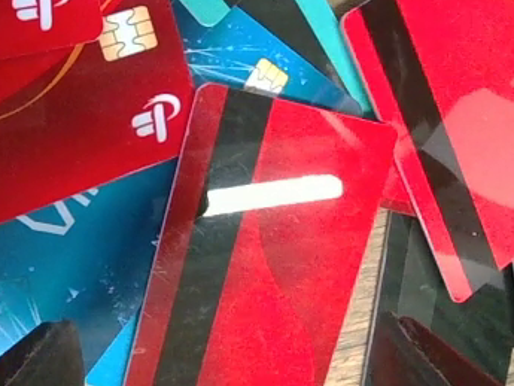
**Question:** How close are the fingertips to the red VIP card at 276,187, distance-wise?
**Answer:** The separation between the fingertips and the red VIP card at 276,187 measures 0.047 m.

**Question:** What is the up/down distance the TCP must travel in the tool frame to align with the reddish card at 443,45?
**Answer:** In the gripper's frame, the reddish card at 443,45 sits relative to its pointing line, up or down, at 0.031 m up.

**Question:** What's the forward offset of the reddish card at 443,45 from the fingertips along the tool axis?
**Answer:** The fingertips would draw even with the reddish card at 443,45 after a forward move of 0.072 m.

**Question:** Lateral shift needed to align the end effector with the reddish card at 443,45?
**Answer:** The side-to-side move that centers the gripper on the reddish card at 443,45 is 0.054 m right.

